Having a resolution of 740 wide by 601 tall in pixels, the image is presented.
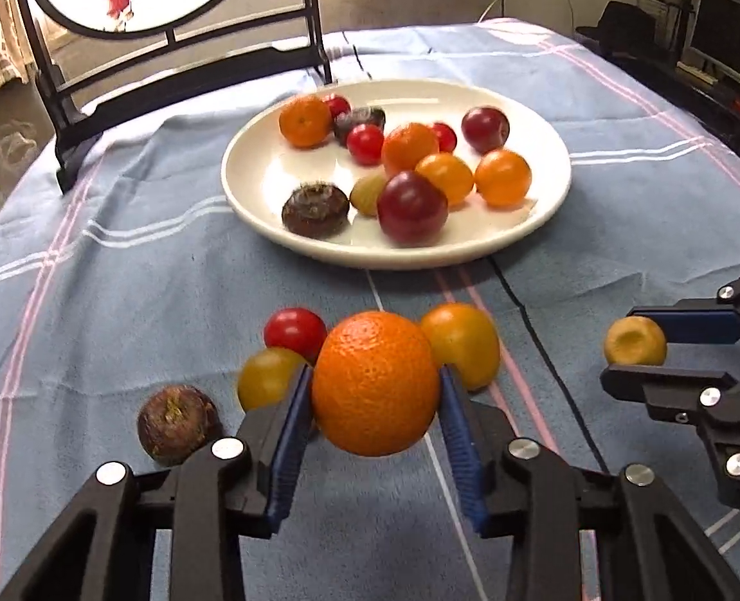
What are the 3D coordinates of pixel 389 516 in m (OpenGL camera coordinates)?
(0.008, -0.088, -0.144)

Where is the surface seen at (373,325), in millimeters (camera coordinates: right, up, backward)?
(1, -7, -114)

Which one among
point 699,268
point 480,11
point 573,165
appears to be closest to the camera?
point 699,268

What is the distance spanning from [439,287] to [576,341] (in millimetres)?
83

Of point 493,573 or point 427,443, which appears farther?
point 427,443

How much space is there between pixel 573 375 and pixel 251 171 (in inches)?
10.08

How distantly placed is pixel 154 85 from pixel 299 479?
45.8cm

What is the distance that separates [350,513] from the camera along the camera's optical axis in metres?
0.146

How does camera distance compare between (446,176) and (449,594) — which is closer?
(449,594)

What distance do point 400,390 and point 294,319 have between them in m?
0.092

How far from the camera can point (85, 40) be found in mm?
733

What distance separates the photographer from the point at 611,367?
12.8 cm

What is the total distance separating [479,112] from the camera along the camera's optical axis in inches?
10.88

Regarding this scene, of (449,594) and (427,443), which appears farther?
(427,443)

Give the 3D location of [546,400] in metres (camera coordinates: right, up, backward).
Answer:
(0.084, -0.049, -0.171)

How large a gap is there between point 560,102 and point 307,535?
1.533 ft

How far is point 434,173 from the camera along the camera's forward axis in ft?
0.773

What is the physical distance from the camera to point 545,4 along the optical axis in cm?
92.2

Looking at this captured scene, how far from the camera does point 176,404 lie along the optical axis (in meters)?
0.163

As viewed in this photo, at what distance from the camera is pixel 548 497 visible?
6.4 centimetres

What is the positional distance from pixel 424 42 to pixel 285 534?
2.152 feet

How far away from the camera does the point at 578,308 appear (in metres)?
0.200

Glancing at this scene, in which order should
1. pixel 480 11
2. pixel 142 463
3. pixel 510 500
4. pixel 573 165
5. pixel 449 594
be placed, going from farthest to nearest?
pixel 480 11 → pixel 573 165 → pixel 142 463 → pixel 449 594 → pixel 510 500
